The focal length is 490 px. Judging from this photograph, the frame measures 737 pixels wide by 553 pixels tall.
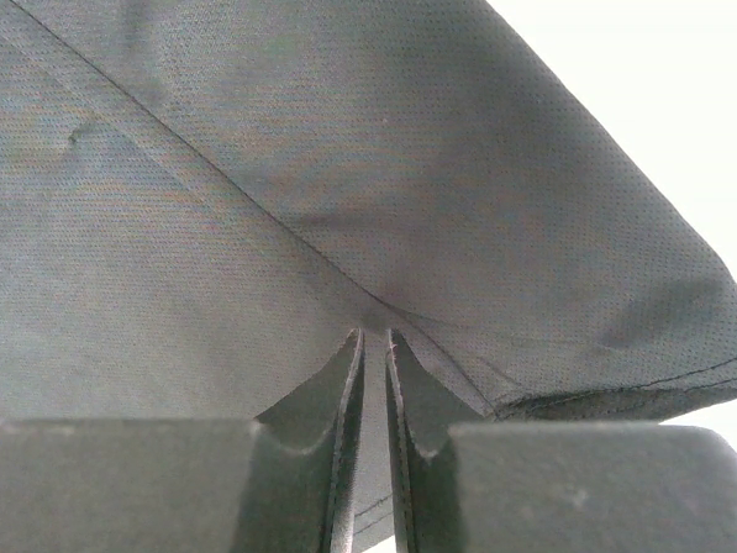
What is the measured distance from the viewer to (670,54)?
4.51 inches

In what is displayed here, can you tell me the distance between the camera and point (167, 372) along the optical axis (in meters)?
0.19

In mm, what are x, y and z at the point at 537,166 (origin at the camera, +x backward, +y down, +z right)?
(-128, -29, 45)

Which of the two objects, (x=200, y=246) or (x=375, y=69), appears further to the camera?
(x=200, y=246)

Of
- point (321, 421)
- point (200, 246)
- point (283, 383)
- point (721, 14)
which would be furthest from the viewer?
point (283, 383)

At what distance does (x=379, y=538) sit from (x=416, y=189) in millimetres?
163

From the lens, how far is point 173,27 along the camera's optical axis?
0.424 feet

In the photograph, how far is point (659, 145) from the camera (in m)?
0.12

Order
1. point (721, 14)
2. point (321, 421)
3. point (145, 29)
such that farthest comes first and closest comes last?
point (145, 29)
point (721, 14)
point (321, 421)

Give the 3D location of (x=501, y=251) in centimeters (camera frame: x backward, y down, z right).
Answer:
(-14.1, -0.7, 3.9)

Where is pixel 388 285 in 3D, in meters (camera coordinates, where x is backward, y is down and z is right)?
(-0.155, 0.003, 0.006)

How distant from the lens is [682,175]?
0.13 metres

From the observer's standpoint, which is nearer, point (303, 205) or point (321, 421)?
point (321, 421)

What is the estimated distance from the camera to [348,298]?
16.1 cm

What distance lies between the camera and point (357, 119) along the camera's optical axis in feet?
0.44

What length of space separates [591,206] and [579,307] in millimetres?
32

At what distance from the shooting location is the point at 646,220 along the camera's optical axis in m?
0.13

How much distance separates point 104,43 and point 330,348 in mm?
105

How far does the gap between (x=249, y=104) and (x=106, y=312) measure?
9.9 cm

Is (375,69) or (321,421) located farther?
(375,69)

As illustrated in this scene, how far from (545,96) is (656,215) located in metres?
0.04

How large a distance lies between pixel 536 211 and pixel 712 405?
0.283 feet

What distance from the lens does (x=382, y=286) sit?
0.510 ft
